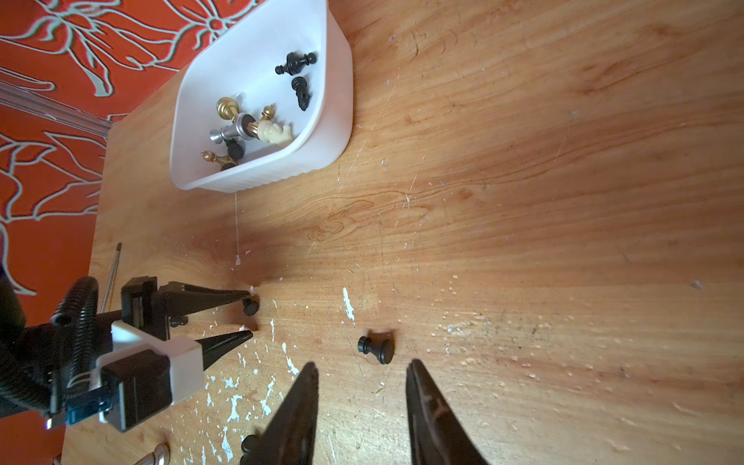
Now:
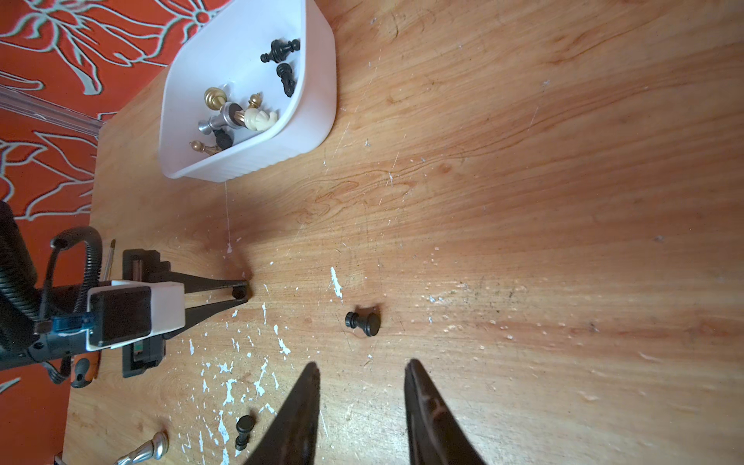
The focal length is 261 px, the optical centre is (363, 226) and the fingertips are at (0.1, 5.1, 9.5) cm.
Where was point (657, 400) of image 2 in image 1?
[693, 456]
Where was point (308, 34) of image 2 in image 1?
[328, 53]
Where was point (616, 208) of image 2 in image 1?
[650, 249]
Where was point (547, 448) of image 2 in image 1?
out of view
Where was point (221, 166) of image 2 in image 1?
[233, 180]
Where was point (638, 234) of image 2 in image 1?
[673, 278]
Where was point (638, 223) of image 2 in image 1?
[674, 266]
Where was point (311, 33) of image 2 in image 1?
[331, 52]
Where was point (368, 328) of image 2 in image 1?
[382, 356]
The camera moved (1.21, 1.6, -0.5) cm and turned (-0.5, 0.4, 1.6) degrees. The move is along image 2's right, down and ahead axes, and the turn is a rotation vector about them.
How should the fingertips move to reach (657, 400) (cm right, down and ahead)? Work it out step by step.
Same point in image 1: (693, 456)
Lens distortion: small, but non-square pixels can throw off triangulation
Depth by eye ≈ 13.7 cm
Right of the camera ≈ 15.4 cm
Down from the camera ≈ 8.5 cm
Offset = (right, down, depth) - fingertips = (15.4, 8.5, 13.7) - (0.1, 5.1, 9.5) = (15.3, 3.4, 4.2) cm
Between the fingers? no
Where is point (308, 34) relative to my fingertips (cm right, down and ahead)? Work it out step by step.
Same point in image 1: (328, 53)
Lens distortion: small, but non-square pixels can throw off triangulation
Depth by eye ≈ 21.9 cm
Right of the camera ≈ -4.6 cm
Down from the camera ≈ -15.0 cm
Offset = (right, down, depth) - fingertips = (-4.6, -15.0, 21.9) - (0.1, 5.1, 9.5) = (-4.7, -20.1, 12.4) cm
Between the fingers? no
